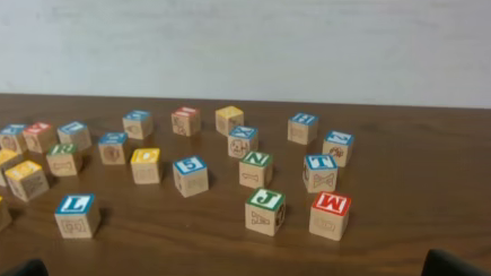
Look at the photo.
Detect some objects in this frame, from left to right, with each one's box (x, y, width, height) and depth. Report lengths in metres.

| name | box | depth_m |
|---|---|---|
| wooden alphabet block | [46, 144, 36, 32] | 0.436 |
| wooden alphabet block | [55, 195, 45, 44] | 0.339 |
| wooden alphabet block | [98, 132, 33, 33] | 0.453 |
| wooden alphabet block | [122, 110, 32, 29] | 0.507 |
| wooden alphabet block | [131, 148, 32, 36] | 0.418 |
| wooden alphabet block | [173, 156, 36, 42] | 0.391 |
| wooden alphabet block | [216, 106, 28, 30] | 0.504 |
| wooden alphabet block | [228, 126, 30, 32] | 0.454 |
| wooden alphabet block | [239, 152, 34, 37] | 0.398 |
| wooden alphabet block | [245, 188, 41, 48] | 0.335 |
| wooden alphabet block | [288, 113, 30, 32] | 0.480 |
| wooden alphabet block | [303, 154, 34, 38] | 0.389 |
| wooden alphabet block | [309, 191, 42, 50] | 0.328 |
| wooden alphabet block | [323, 130, 31, 37] | 0.433 |

